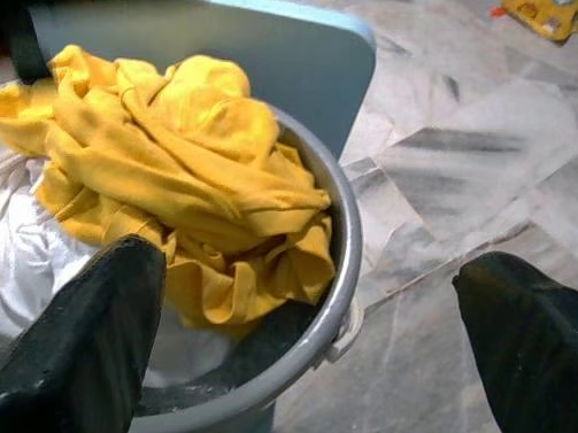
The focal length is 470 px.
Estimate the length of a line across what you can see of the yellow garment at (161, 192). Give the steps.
Actual span ≈ 16.9 cm
Endpoints: (89, 241), (272, 117)
Span in the image = √((272 - 89)² + (241 - 117)²) = 221 px
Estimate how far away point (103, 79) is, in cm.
39.1
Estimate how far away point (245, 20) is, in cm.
41.0
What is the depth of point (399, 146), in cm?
118.6
